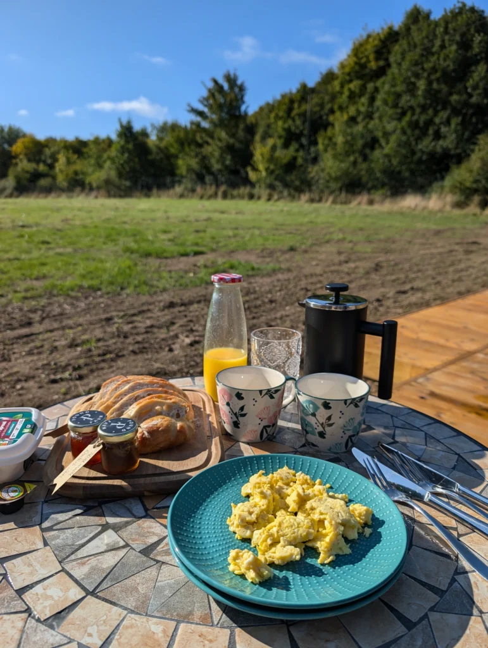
Measured along its longest side, the glass juice bottle is about 203 millimeters.
Measured along its longest side, the scrambled egg at pixel (292, 521) is about 148 millimeters.
Measured along its longest side, the stacked teal plate at pixel (290, 578) is about 243 millimeters.
